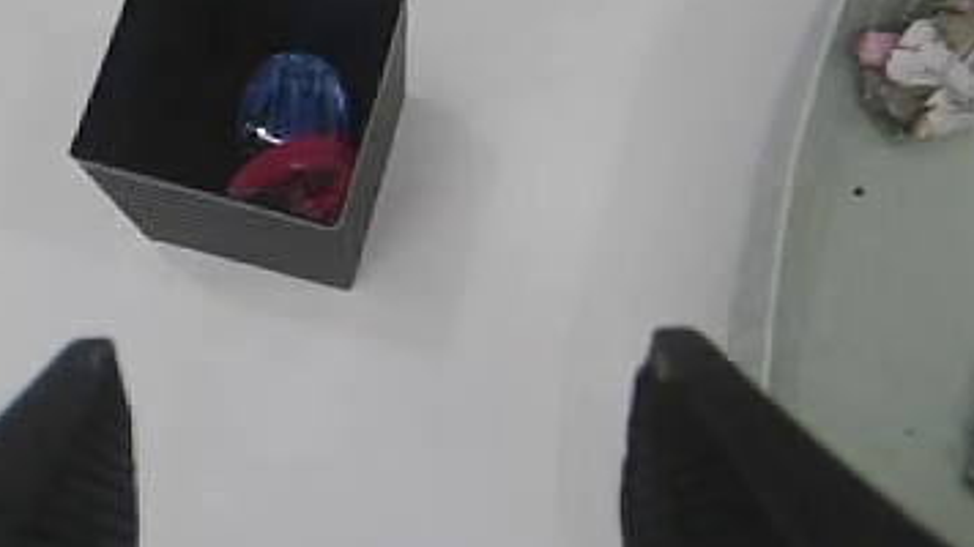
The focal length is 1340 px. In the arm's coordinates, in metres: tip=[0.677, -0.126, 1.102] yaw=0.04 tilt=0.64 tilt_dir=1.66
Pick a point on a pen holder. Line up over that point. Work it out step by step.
Pen holder: pixel (244, 140)
Where the gripper would land: (385, 379)
Gap right in the picture ≈ -0.046 m
Gap up in the picture ≈ 0.077 m
Picture right, in the arm's axes = (cos(yaw), sin(yaw)) = (cos(0.04), sin(0.04)) = (0.999, 0.040)
Picture up, in the arm's axes = (-sin(yaw), cos(yaw)) = (-0.040, 0.999)
Move = gap right * picture right + gap up * picture up = -0.046 * (0.999, 0.040) + 0.077 * (-0.040, 0.999) = (-0.049, 0.075) m
New position = tip + move = (0.677, -0.126) + (-0.049, 0.075) = (0.628, -0.051) m
Distance to move = sqrt((-0.049)^2 + 0.075^2) = 0.090 m
Lined up to begin with (within 0.02 m)? 0.090 >= 0.02, so no
